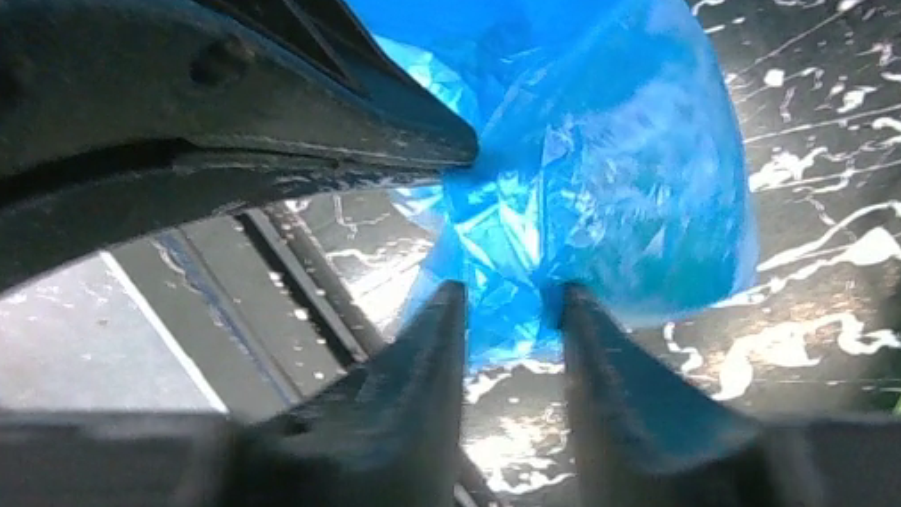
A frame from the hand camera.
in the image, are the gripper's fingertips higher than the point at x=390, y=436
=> Yes
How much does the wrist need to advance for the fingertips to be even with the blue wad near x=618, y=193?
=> 1.7 cm
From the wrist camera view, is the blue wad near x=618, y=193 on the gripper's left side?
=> No
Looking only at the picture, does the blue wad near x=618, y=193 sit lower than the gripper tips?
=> No
